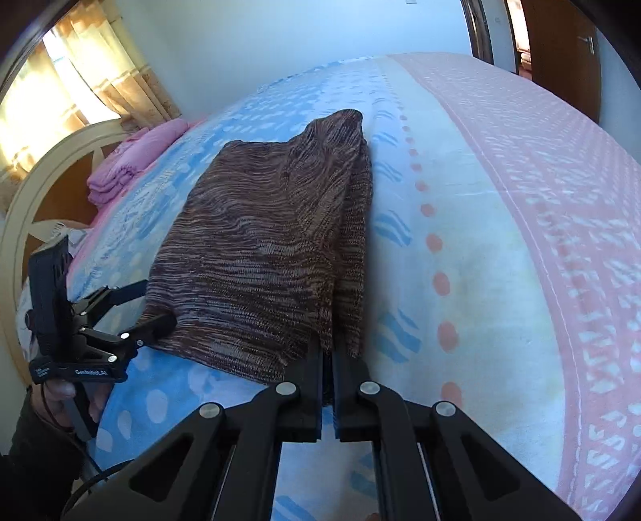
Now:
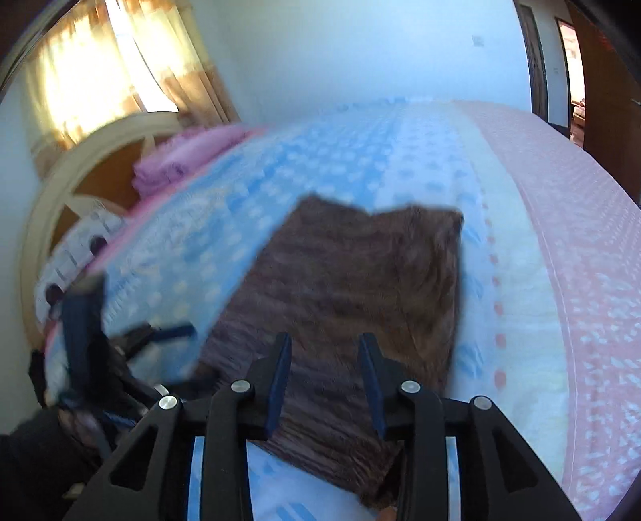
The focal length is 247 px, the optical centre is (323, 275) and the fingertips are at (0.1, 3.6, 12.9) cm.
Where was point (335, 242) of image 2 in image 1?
[246, 172]
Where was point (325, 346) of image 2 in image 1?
[240, 250]
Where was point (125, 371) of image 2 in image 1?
[88, 327]
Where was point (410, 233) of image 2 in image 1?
[306, 144]
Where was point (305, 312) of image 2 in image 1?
[219, 227]
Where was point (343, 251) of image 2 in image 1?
[251, 176]
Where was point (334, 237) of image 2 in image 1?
[246, 170]
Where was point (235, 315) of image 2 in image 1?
[167, 248]
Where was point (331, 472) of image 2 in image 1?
[257, 368]
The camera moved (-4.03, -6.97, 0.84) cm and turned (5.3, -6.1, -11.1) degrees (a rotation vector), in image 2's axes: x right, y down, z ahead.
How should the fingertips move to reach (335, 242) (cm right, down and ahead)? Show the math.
Same point in image 1: (246, 172)
Lens distortion: too large to triangulate
Estimated depth ≈ 27.3 cm
Right of the camera = (x − centre x) × depth ÷ focal length = (335 − 323) × 27.3 ÷ 247 = 1.3 cm
Down from the camera = (y − centre y) × depth ÷ focal length = (242 − 275) × 27.3 ÷ 247 = -3.6 cm
Offset = (right, down, depth) − fingertips = (1.3, -3.6, 27.3) − (0.1, 3.6, 12.9) = (1.2, -7.2, 14.4) cm
Would the fingertips close on that exact spot? no
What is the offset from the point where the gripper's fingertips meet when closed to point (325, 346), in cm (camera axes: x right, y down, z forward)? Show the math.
Same point in image 1: (240, 250)
Lens distortion: small
Corrected for the turn = (240, 250) rotated by (-5.3, 6.1, 11.1) degrees = (273, 261)
Parallax in y = 261 − 346 = -85 px
Pixels from centre = 261 − 275 = -14 px
Depth = (focal length × move down − pixels from centre × move ahead) ÷ parallax = (247 × (-6.97) − (-14) × 0.84) ÷ (-85) = (-1721.59 − (-11.76)) ÷ (-85) = -1709.83 ÷ (-85) = 20.1 cm
Right of the camera = (x − centre x) × depth ÷ focal length = (325 − 323) × 20.1 ÷ 247 = 0.2 cm
Down from the camera = (y − centre y) × depth ÷ focal length = (346 − 275) × 20.1 ÷ 247 = 5.8 cm
Offset = (right, down, depth) − fingertips = (0.2, 5.8, 20.1) − (0.1, 3.6, 12.9) = (0.1, 2.2, 7.2) cm
Would the fingertips close on that exact spot? no
